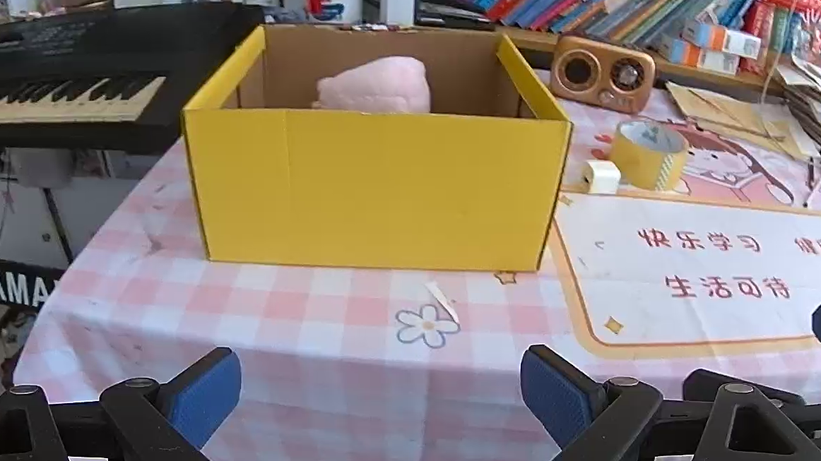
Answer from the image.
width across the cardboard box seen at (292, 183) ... 0.233 m.
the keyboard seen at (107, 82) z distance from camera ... 0.624 m.
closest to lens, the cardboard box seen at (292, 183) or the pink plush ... The cardboard box.
